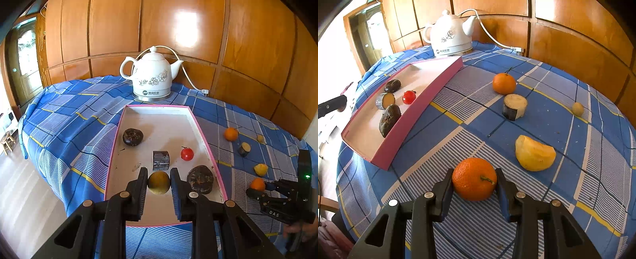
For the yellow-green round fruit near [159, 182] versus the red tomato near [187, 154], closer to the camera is the yellow-green round fruit.
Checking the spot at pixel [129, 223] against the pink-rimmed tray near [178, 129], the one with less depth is the spot at pixel [129, 223].
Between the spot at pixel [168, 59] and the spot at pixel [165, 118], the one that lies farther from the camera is the spot at pixel [168, 59].
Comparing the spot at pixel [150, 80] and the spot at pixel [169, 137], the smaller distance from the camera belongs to the spot at pixel [169, 137].
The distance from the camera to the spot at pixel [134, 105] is 34 cm.
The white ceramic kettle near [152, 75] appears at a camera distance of 36 cm.
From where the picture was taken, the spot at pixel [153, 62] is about 35 cm away.
